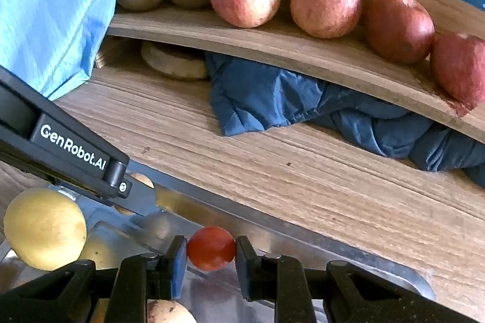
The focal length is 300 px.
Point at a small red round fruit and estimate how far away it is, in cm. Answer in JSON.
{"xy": [210, 247], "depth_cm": 14.0}
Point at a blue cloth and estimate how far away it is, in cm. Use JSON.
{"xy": [253, 96], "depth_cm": 25.7}
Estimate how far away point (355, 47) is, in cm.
23.7
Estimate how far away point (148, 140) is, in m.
0.28
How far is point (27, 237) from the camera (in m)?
0.16
